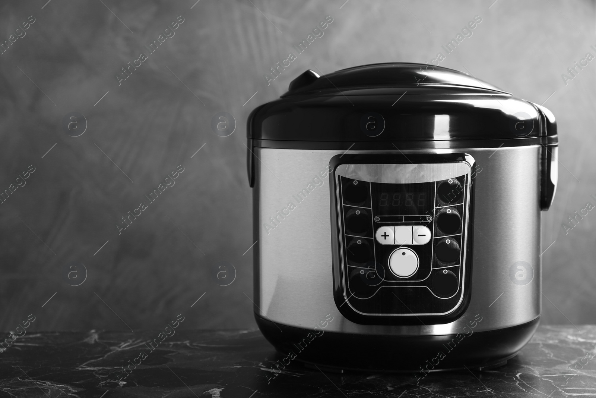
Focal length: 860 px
The estimated distance from the cooker black base seen at [398, 350] to the glossy black lid seen at [397, 108] is 0.218 meters.
The breadth of the control panel is about 0.120 meters.
Along its longest axis, the cooker black base measures 0.236 meters.
Side to side, the width of the multi cooker seen at [400, 218] is about 0.281 meters.
From one end to the other, the glossy black lid is roughly 0.271 meters.
